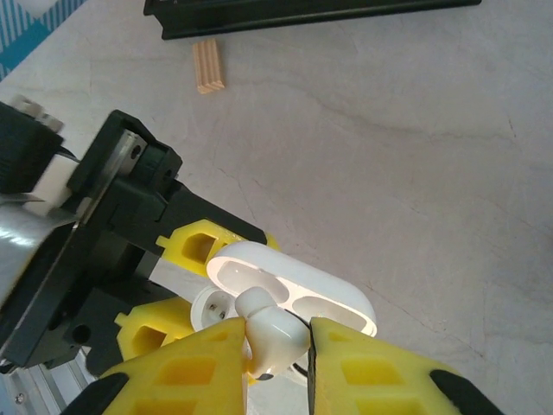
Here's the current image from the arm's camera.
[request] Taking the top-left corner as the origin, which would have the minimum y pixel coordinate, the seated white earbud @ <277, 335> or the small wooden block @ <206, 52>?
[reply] The small wooden block
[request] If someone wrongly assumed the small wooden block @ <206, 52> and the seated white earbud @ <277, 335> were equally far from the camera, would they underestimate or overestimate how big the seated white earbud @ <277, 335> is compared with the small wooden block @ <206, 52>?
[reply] Overestimate
